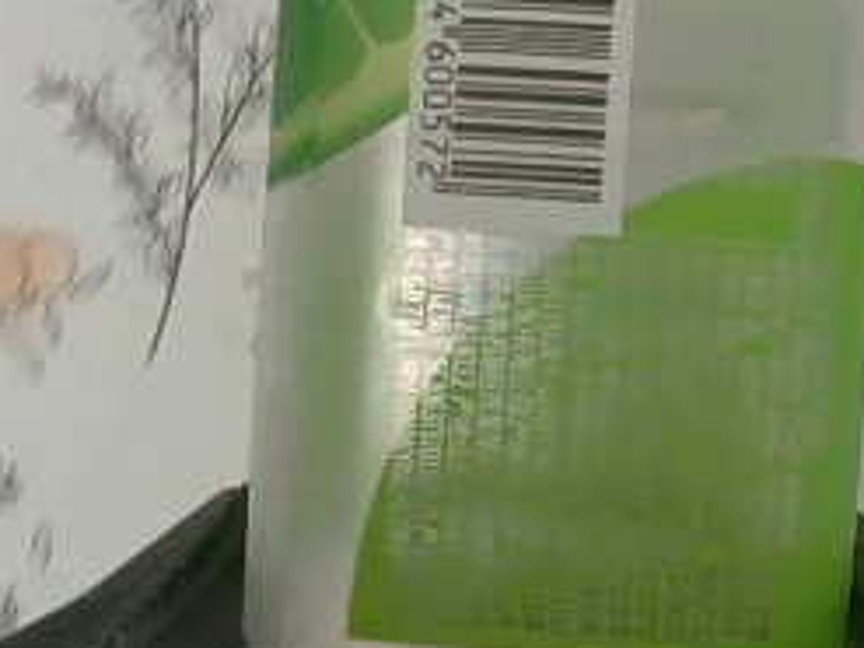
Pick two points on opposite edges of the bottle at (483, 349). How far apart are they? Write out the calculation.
True size ≈ 4.9 cm
Edges: (260, 336), (861, 372)
Apparent size = √((861 - 260)² + (372 - 336)²) = 602 px
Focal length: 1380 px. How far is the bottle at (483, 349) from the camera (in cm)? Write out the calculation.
Depth = focal length × true size / apparent size = 1380 × 4.9 / 602 = 11.2 cm
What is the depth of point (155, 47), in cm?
20.2
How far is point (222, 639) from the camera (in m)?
0.126
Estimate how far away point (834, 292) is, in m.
0.111
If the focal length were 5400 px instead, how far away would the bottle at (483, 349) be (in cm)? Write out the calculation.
Depth = focal length × true size / apparent size = 5400 × 4.9 / 602 = 44.0 cm
